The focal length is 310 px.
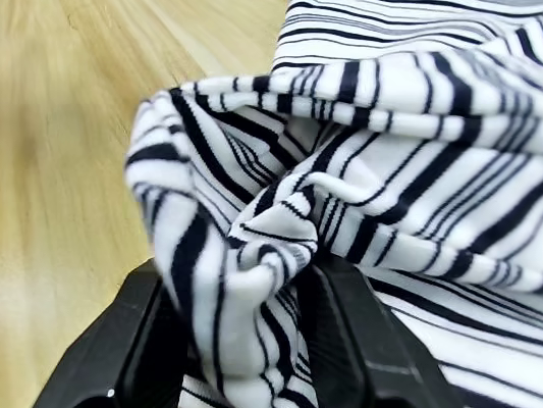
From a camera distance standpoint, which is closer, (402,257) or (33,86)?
(402,257)

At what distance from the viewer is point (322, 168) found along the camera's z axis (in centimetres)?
7.8

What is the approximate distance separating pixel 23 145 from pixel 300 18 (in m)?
0.162

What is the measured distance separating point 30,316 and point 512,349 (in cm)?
15.6

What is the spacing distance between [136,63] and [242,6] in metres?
0.080

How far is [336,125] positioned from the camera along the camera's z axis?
0.262 feet

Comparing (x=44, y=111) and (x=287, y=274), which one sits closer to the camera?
(x=287, y=274)

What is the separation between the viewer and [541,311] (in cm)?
8.0

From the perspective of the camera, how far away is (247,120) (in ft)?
0.272

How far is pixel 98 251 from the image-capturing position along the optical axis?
0.400 feet

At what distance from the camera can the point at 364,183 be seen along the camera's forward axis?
3.04 inches

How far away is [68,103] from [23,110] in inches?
1.22

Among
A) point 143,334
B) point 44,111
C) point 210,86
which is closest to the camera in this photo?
point 143,334

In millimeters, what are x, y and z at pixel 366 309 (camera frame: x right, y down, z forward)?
(19, 21, 62)

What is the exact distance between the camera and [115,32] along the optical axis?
227 millimetres

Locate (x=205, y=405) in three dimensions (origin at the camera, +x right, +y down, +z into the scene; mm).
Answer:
(-17, 53, 75)

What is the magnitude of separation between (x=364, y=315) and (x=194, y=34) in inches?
8.24

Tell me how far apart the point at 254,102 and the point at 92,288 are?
3.65 inches

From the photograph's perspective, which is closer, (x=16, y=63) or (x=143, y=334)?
(x=143, y=334)

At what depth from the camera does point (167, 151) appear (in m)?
0.063

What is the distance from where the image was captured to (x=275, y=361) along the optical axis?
2.75 inches

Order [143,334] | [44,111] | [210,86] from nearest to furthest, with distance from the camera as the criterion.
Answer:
[143,334] < [210,86] < [44,111]

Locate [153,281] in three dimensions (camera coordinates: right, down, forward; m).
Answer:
(-0.025, 0.016, 0.063)
